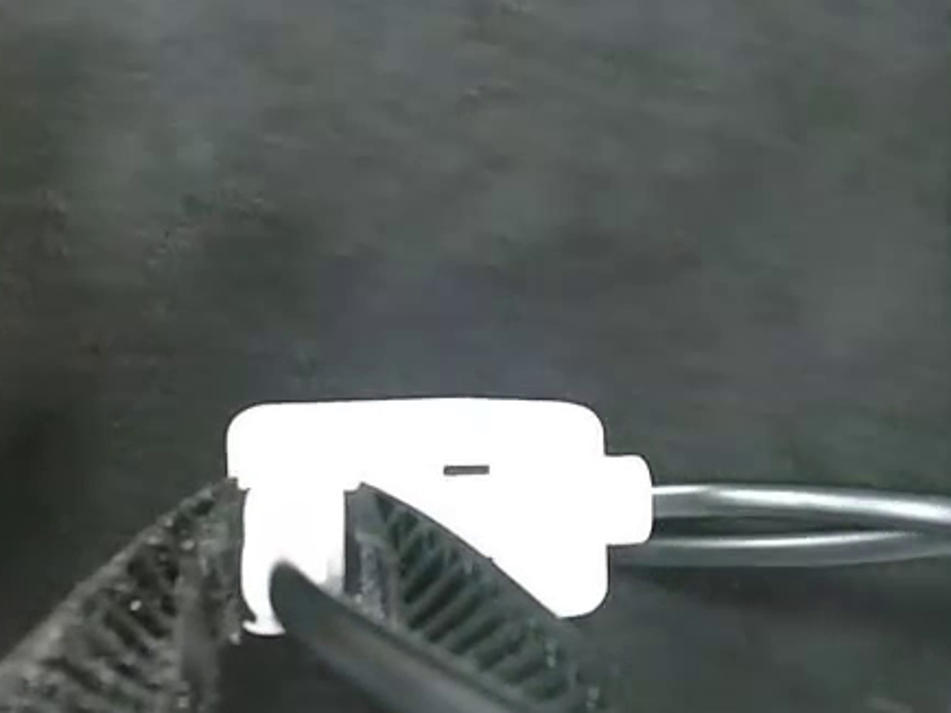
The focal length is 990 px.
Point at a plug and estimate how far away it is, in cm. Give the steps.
Position in the image: (442, 499)
Opposite edges: (243, 520), (652, 499)
Span in the image = √((652 − 243)² + (520 − 499)²) = 410 px
Real span ≈ 5.4 cm
Distance = focal length × real span / span in the image = 990 × 5.4 / 410 = 13.0 cm
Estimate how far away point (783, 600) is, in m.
0.145
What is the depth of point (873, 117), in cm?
14.2
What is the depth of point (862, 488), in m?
0.142
